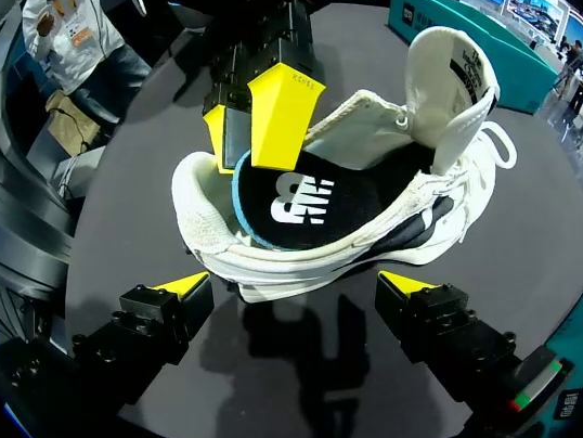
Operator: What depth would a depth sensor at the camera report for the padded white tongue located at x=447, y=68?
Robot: 0.078 metres
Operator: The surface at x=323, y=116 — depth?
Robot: 0.266 metres
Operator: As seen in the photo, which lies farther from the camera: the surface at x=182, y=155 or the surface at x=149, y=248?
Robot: the surface at x=182, y=155
